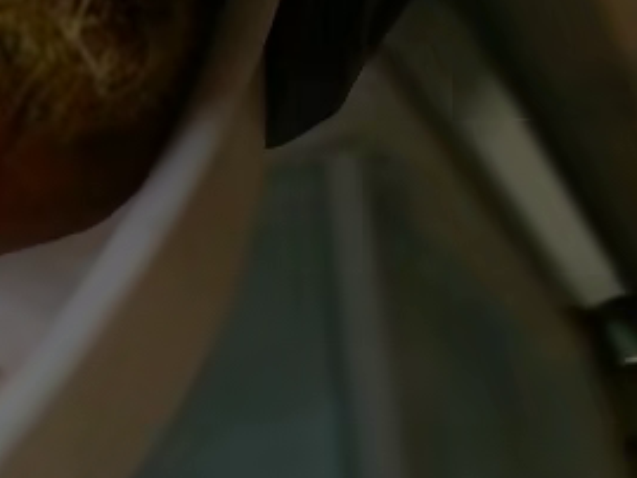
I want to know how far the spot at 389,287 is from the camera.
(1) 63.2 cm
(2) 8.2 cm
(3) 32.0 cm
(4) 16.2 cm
3
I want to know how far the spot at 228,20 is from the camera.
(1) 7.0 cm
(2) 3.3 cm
1
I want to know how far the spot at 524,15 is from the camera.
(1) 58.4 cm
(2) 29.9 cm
2
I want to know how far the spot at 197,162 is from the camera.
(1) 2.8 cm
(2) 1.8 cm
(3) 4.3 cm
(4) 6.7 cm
4
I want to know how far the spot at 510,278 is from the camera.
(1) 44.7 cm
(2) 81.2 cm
1
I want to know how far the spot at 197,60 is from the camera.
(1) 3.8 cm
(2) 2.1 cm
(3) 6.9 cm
3
